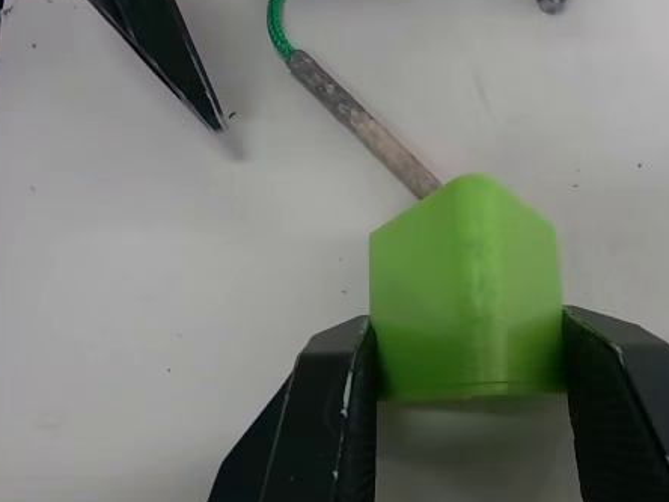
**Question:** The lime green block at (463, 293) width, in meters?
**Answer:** 0.030 m

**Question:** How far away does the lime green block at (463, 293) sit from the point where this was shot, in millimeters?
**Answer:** 77 mm

